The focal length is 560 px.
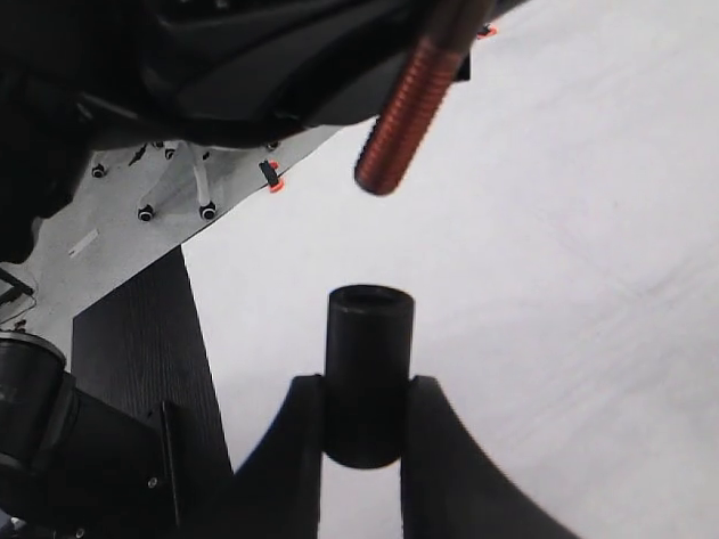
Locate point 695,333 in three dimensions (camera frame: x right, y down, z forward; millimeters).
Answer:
(194, 37, 328)

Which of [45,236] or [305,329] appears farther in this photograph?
[45,236]

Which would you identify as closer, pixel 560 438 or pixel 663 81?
pixel 560 438

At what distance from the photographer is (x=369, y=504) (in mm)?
363

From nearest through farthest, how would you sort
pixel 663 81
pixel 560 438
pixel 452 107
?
pixel 560 438 → pixel 663 81 → pixel 452 107

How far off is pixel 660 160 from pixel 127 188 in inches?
92.35

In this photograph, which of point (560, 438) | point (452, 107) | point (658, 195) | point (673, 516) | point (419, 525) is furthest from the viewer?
point (452, 107)

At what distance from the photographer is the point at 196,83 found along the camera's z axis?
0.333 feet

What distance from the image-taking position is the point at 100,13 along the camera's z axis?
103mm

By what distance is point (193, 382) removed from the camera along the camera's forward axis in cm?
50.9

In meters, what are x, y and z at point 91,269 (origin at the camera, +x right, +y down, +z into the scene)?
(-1.017, -0.001, 2.165)

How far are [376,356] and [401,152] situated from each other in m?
0.04

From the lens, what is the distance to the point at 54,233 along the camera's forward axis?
98.69 inches

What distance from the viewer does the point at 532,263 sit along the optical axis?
40.5 cm

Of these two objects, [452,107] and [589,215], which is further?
[452,107]

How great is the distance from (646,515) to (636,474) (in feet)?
0.07

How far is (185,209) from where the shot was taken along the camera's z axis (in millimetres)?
2068

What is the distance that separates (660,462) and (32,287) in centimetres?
250.1

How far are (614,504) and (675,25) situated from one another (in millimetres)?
389

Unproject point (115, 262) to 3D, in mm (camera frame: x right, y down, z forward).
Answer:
(-901, -26, 2103)

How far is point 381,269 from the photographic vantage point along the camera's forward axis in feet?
1.55

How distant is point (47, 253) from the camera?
2.42m

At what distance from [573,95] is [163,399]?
1.471 ft
